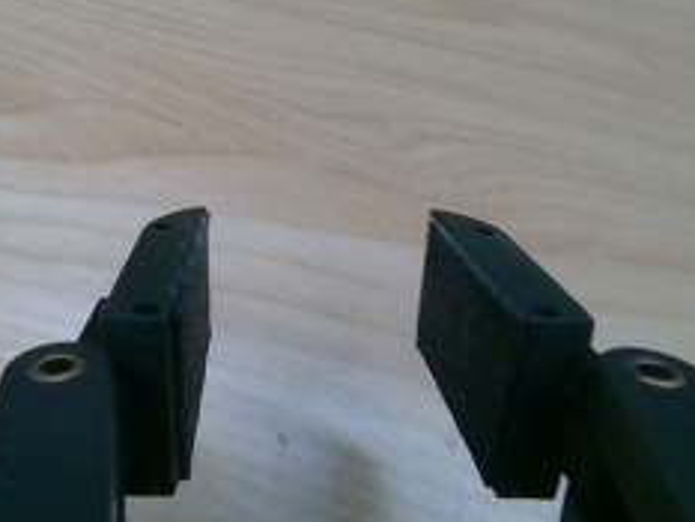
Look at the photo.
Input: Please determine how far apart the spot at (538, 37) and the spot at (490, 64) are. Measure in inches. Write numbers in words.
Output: one inch
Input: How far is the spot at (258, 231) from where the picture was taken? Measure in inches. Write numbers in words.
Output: six inches
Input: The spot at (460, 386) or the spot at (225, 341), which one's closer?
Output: the spot at (460, 386)
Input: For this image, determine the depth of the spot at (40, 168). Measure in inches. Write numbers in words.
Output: six inches
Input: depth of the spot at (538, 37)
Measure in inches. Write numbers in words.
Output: nine inches
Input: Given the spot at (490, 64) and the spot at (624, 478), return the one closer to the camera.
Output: the spot at (624, 478)
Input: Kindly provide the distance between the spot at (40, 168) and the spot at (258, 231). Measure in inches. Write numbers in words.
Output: two inches
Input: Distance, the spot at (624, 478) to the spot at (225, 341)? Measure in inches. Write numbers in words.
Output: three inches
